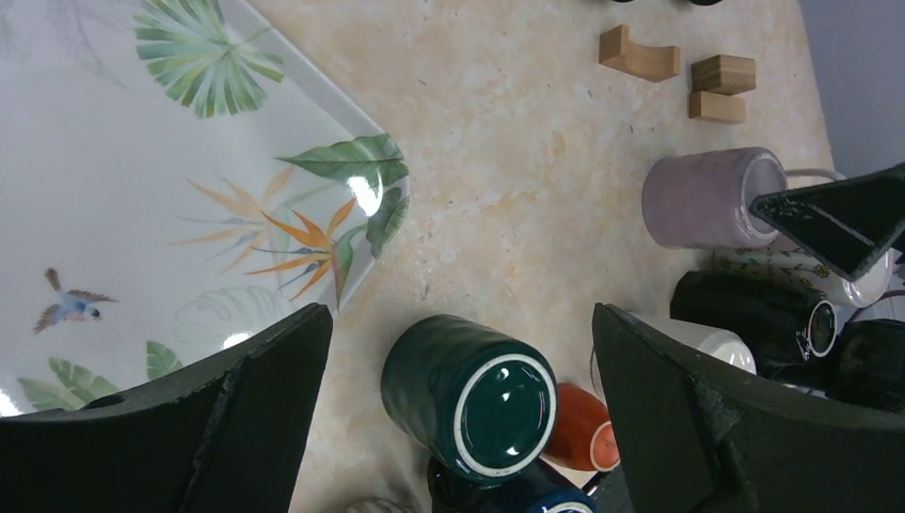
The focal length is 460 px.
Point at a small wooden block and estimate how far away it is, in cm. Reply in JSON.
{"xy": [724, 74], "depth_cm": 43.5}
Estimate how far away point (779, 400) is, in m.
0.073
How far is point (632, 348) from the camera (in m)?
0.115
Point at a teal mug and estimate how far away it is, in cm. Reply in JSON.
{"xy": [466, 379], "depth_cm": 24.5}
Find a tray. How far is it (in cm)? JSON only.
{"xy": [205, 179], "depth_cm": 25.2}
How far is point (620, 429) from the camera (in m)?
0.124
